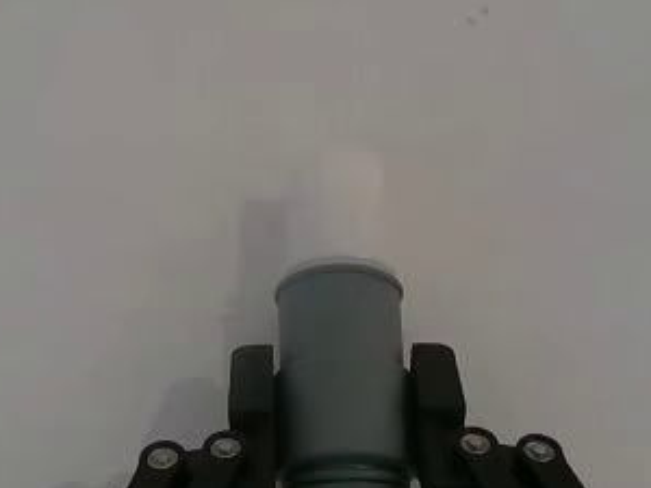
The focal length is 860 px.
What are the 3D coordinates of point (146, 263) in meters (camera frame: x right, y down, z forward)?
(-0.039, 0.004, 0.186)

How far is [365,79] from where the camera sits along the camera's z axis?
21.0cm

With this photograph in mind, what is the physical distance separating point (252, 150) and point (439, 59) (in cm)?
5.3

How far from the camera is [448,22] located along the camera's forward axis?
21.9 centimetres

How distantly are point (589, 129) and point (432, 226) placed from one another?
48 mm

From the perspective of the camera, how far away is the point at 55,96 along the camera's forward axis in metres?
0.206

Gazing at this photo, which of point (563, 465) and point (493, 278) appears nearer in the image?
point (563, 465)

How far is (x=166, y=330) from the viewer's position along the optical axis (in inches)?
7.06

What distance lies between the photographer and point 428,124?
0.204 m

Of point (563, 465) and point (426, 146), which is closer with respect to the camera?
point (563, 465)

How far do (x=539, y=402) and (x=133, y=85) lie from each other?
120mm

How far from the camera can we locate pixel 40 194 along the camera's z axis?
19.4 centimetres

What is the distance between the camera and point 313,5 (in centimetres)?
22.1

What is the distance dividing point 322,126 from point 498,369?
7.0 cm

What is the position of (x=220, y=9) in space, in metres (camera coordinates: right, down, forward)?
(-0.027, -0.060, 0.220)

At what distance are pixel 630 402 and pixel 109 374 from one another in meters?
0.106

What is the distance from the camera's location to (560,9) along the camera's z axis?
222 mm

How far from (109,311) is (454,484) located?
3.21 inches

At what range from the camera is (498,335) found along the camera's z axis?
0.180m

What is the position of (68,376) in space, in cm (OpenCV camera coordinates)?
(-5.3, 2.7, 17.4)
